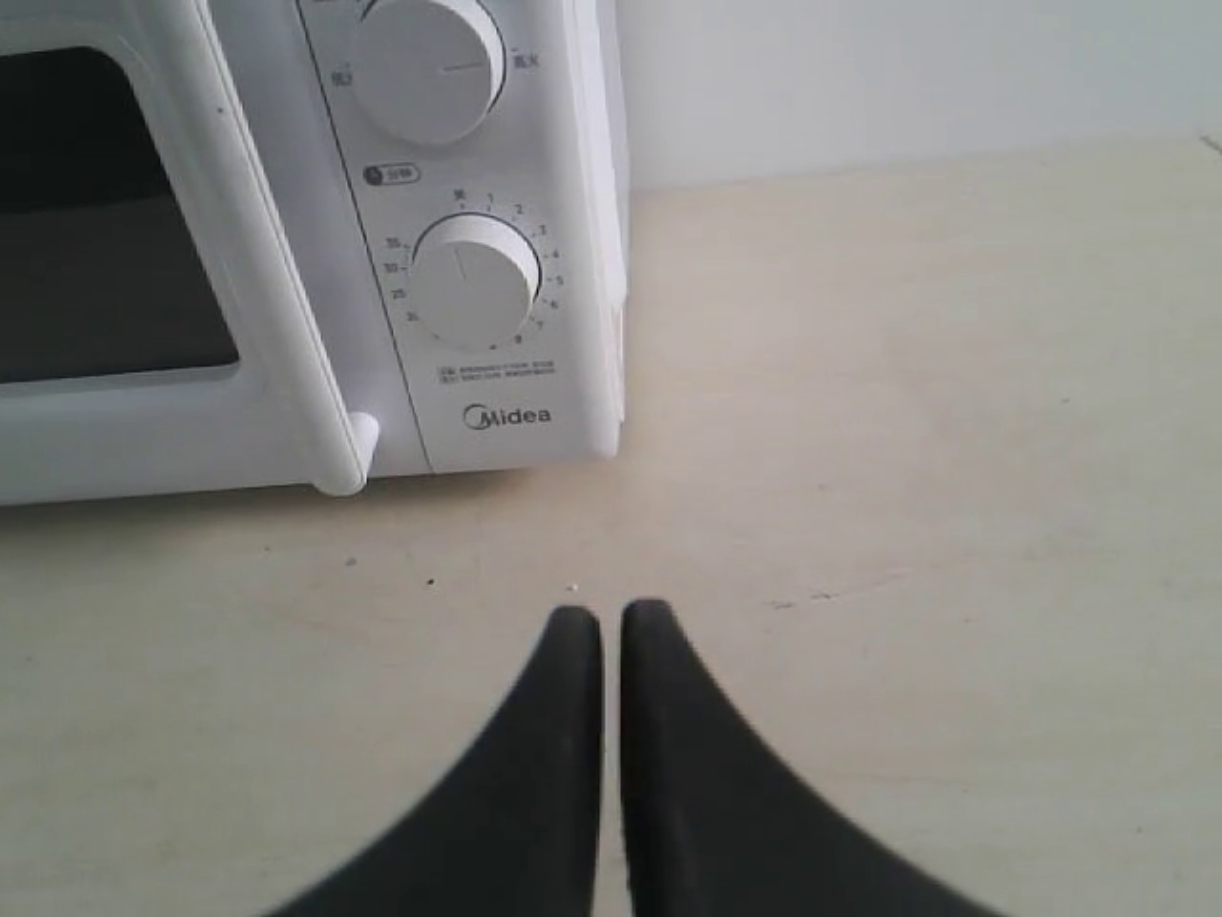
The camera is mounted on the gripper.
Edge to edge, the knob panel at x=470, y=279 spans 4.5 centimetres.
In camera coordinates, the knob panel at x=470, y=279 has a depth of 32.8 centimetres.
